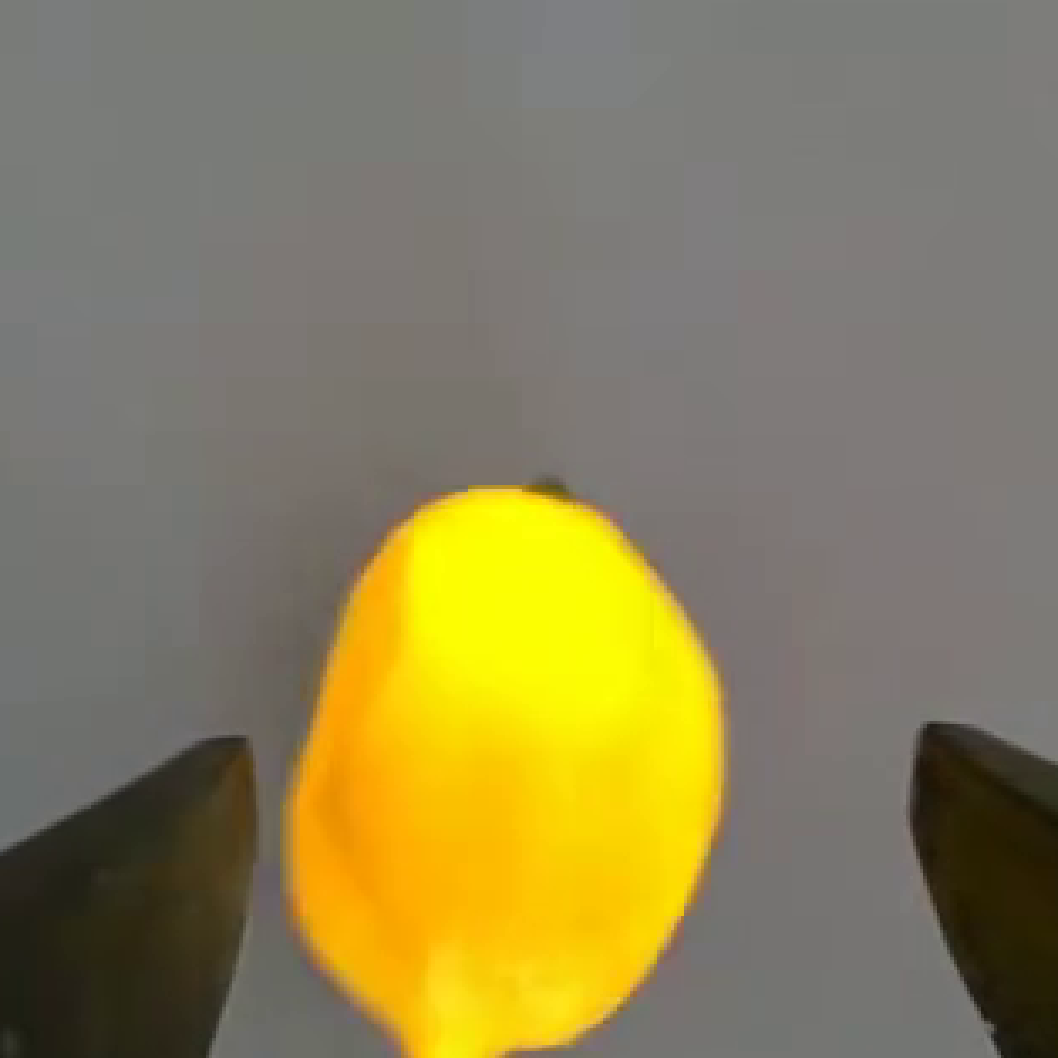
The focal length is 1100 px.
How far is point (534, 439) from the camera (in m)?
0.164
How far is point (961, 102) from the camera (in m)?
0.179
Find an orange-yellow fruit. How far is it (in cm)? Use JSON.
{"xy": [510, 773], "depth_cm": 11.6}
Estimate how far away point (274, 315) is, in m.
0.157
